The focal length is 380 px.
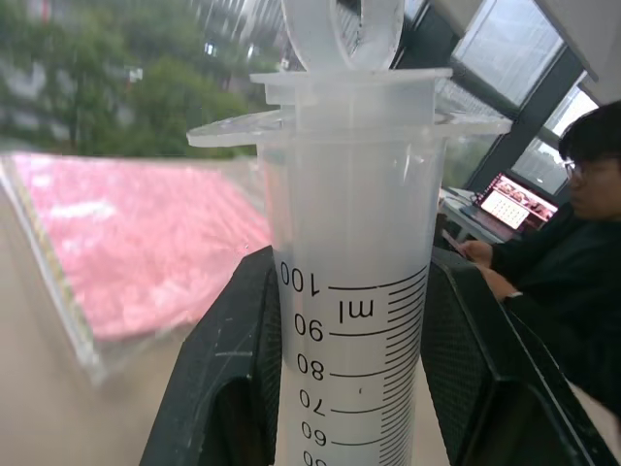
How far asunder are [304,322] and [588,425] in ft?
0.161

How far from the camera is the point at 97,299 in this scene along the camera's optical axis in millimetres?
307

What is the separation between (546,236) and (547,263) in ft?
0.227

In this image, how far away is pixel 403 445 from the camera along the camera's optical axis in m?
0.093

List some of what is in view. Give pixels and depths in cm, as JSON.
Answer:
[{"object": "barrel", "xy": [354, 291], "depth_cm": 7.2}, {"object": "seated person", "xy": [571, 243], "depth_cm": 88.5}]

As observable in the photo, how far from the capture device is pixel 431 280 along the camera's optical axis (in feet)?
0.272

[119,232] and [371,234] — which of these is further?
[119,232]

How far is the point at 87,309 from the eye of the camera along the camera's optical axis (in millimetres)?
303

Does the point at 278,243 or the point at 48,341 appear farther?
the point at 48,341

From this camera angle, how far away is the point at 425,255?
76 millimetres

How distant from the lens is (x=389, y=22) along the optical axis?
0.233 ft

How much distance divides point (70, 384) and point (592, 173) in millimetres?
1026

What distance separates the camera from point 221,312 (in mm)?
69

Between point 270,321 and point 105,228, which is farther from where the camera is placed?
point 105,228

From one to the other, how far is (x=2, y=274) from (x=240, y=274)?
0.350 meters

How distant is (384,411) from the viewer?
0.085m

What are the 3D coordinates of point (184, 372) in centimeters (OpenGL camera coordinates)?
(-2.0, -2.2, -6.1)

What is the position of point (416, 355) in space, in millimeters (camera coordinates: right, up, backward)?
(24, -28, -87)
